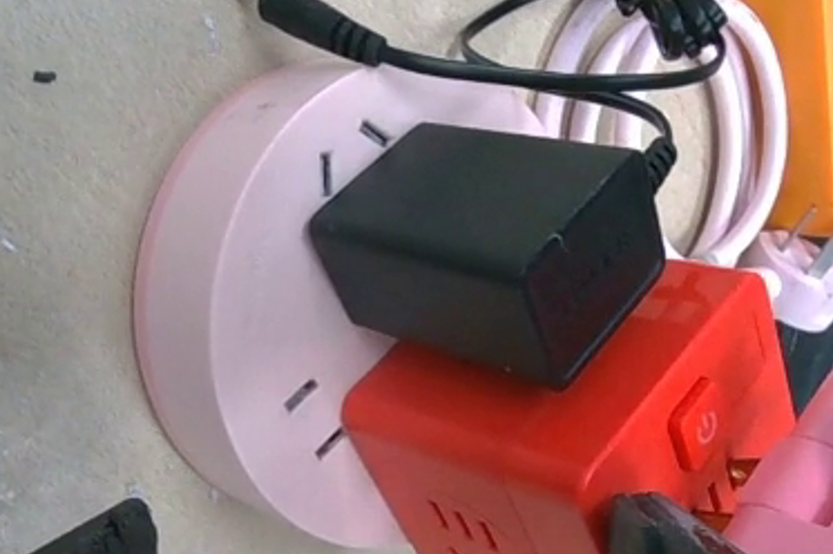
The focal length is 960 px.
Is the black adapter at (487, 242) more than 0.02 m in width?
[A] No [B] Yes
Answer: [B]
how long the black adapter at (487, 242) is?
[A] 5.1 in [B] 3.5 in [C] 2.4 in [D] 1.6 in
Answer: [C]
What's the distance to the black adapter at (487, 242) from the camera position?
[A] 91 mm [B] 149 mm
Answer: [B]
